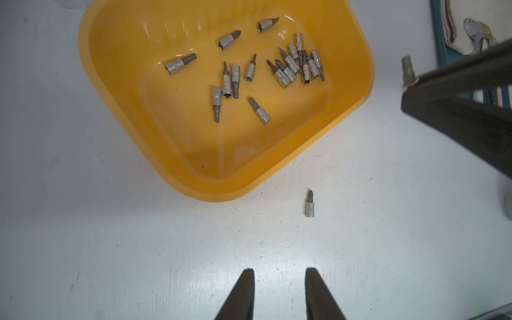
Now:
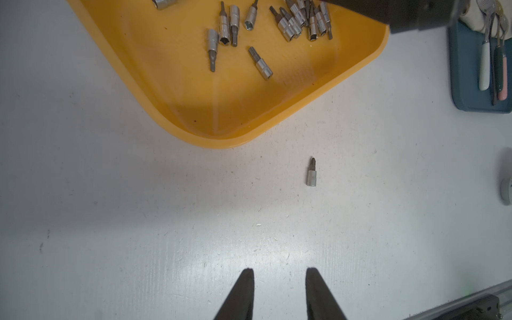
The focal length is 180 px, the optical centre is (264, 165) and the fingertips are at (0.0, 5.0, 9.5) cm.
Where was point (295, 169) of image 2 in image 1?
[293, 201]
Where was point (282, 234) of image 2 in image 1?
[283, 264]
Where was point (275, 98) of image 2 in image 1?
[273, 140]
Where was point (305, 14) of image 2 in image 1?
[299, 62]
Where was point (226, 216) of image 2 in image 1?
[231, 250]
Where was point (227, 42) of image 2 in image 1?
[230, 95]
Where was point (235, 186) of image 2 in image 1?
[239, 222]
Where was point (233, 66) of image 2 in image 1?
[235, 115]
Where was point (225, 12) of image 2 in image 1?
[227, 70]
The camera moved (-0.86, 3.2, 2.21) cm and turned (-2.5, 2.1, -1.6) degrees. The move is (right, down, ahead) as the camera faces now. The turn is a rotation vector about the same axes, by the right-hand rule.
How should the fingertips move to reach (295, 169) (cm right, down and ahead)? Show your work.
In image 1: (293, 201)
Lens distortion: small, but non-square pixels can throw off triangulation
Depth: about 22.3 cm
Right of the camera = (x - centre x) * depth / focal length = (295 - 264) * 22.3 / 180 = 3.8 cm
Down from the camera = (y - centre y) * depth / focal length = (169 - 165) * 22.3 / 180 = 0.5 cm
Offset = (right, down, depth) - fingertips = (3.8, 0.5, 22.3) - (0.0, 5.0, 9.5) = (3.8, -4.5, 12.8) cm
Between the fingers? no
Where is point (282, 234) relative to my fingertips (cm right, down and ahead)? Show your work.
In image 1: (283, 264)
Lens distortion: small, but non-square pixels can throw off triangulation
Depth: about 21.4 cm
Right of the camera: about 2.2 cm
Down from the camera: about 7.7 cm
Offset = (right, down, depth) - fingertips = (2.2, 7.7, 21.4) - (0.0, 5.0, 9.5) = (2.2, 2.7, 11.9) cm
Between the fingers? no
